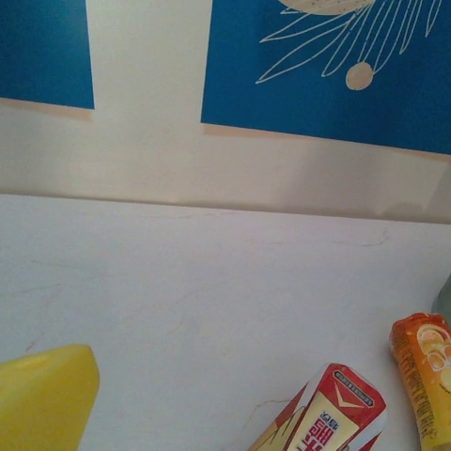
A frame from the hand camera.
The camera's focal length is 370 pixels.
If the orange bottle @ (432,376) and the red-label bottle @ (329,423) were packed in a box in reverse order from how the photo shows them, which side would the orange bottle @ (432,376) be on, right or left?
[A] right
[B] left

B

In the camera image, if the gripper moves a little to the left, is it moving away from or toward the orange bottle @ (432,376)?
[A] away from
[B] toward

A

If a hand at the photo's centre reaches for the red-label bottle @ (329,423), does it go right or left?
[A] left
[B] right

B

